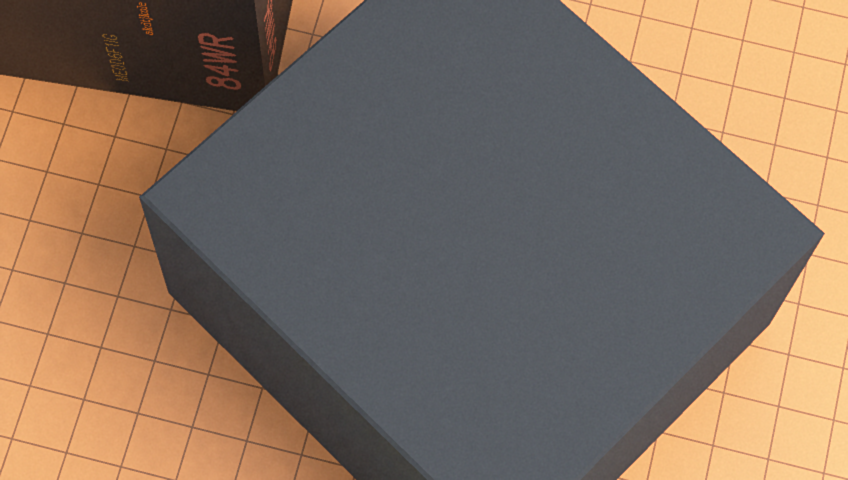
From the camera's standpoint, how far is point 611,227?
372mm

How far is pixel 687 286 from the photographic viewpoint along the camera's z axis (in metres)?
0.368

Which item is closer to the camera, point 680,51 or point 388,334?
point 388,334

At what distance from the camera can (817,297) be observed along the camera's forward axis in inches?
16.92

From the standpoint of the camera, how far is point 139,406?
0.417 meters

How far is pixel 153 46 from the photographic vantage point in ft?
1.367

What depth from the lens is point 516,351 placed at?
363 mm

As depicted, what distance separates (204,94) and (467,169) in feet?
0.281

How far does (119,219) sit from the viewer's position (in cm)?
43.3

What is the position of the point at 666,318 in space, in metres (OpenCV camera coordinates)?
(0.046, 0.015, 0.366)

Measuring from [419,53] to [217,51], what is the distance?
0.172ft

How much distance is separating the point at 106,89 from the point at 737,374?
0.156m

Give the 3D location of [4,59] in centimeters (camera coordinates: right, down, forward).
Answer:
(-9.4, -4.1, 43.5)

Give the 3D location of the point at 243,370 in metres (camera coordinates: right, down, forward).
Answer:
(-0.039, 0.028, 0.421)

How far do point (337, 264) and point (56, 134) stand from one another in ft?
0.335

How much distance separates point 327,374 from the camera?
1.182 ft

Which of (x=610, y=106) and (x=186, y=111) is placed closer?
(x=610, y=106)

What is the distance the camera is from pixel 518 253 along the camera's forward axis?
370 mm

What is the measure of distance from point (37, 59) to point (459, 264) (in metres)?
0.121

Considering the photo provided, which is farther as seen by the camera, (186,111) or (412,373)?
(186,111)

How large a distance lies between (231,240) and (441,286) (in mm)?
41
